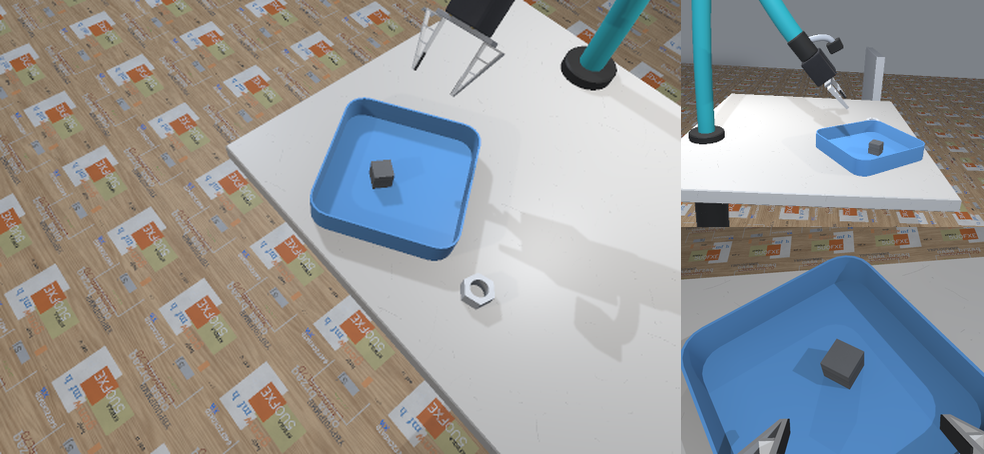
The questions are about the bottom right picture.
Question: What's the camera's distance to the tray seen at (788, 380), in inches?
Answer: About 10.9in.

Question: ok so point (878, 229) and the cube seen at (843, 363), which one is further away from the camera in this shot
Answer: The more distant is point (878, 229).

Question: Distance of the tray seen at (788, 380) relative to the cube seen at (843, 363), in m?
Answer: Estimated: 0.063m.

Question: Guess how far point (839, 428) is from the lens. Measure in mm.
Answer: It's roughly 248mm from the lens.

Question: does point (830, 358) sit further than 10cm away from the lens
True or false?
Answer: True

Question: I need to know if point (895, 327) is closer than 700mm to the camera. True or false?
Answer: True

